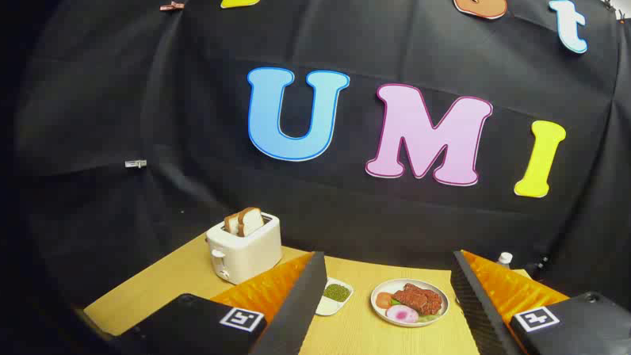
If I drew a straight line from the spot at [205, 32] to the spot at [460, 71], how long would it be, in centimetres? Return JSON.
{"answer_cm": 96.4}

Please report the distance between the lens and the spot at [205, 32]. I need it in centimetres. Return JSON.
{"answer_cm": 82.2}

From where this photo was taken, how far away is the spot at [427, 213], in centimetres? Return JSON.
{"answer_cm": 75.6}

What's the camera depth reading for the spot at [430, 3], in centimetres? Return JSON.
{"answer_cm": 57.2}

